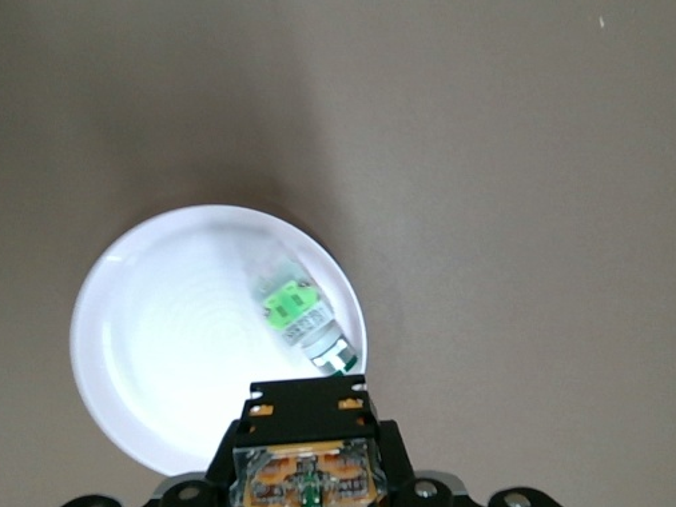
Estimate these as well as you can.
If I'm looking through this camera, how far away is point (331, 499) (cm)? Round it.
About 11 cm

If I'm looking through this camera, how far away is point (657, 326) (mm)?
About 355 mm

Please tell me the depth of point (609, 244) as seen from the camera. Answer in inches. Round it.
About 14 in

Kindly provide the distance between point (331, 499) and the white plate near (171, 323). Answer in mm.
About 249 mm

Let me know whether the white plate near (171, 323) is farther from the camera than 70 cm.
Nope

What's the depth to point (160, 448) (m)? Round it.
About 0.34 m

